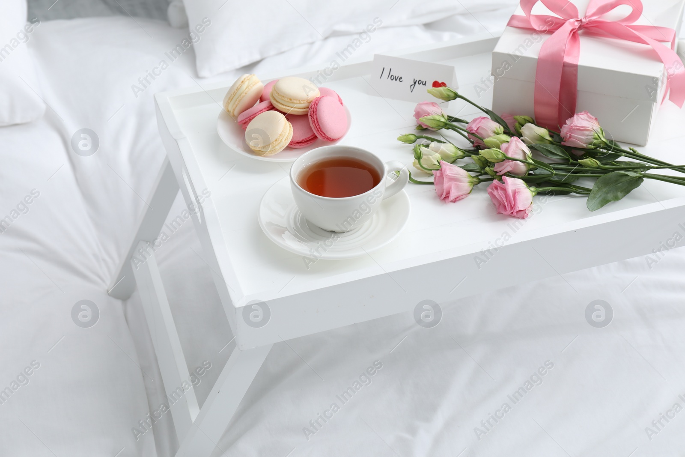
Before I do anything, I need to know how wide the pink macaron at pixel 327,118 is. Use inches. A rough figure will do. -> Around 2 in across.
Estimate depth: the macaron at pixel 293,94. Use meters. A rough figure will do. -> Approximately 0.90 m.
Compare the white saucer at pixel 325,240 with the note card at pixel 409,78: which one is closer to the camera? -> The white saucer is closest.
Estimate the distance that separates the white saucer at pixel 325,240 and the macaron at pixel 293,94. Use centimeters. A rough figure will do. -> The distance is about 18 cm.
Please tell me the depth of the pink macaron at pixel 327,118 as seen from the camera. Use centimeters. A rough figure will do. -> Estimated at 89 cm.
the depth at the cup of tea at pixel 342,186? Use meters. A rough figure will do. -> That's 0.81 m.
